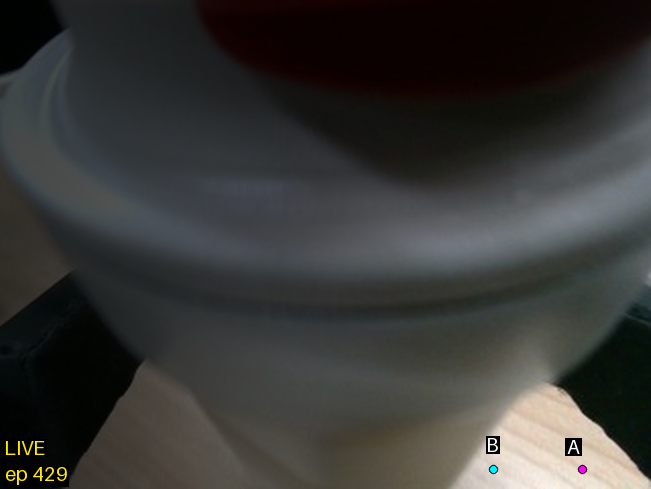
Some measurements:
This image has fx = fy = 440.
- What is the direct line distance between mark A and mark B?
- 1.1 inches
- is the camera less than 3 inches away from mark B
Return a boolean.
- false
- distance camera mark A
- 5.8 inches
